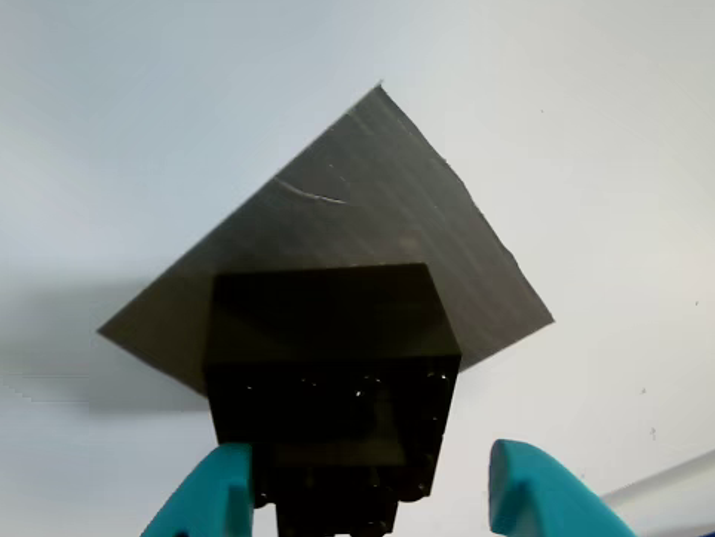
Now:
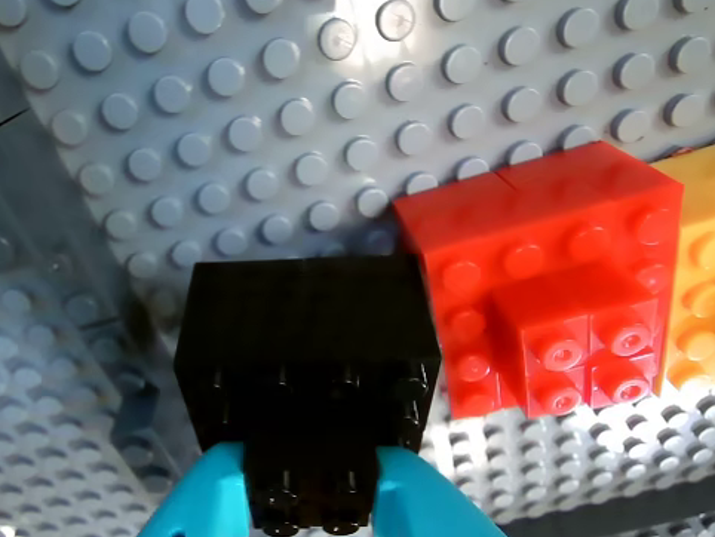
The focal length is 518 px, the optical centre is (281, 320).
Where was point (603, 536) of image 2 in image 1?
out of view
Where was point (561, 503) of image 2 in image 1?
out of view
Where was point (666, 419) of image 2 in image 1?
out of view
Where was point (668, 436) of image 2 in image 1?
out of view
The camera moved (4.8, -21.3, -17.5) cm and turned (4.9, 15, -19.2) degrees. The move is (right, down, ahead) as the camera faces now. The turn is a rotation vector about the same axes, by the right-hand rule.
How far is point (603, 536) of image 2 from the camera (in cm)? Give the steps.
Match in image 1: out of view, so can't triangulate
Depth by eye ~ 11.6 cm
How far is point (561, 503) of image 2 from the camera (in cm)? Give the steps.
Match in image 1: out of view, so can't triangulate
Depth by eye ~ 12.0 cm
